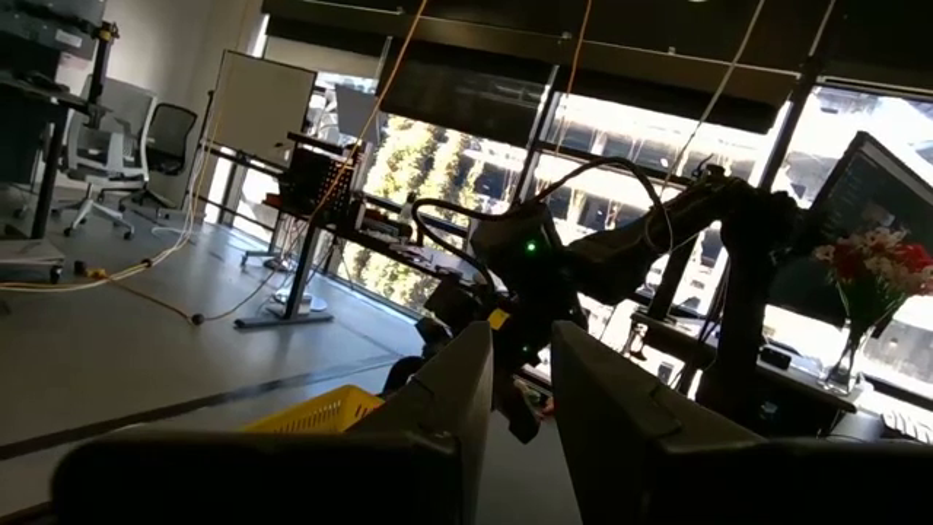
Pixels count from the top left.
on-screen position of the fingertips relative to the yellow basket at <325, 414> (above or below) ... Above
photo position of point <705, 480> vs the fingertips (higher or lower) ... Lower
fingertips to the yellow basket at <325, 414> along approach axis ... 27 cm
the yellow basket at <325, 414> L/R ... Left
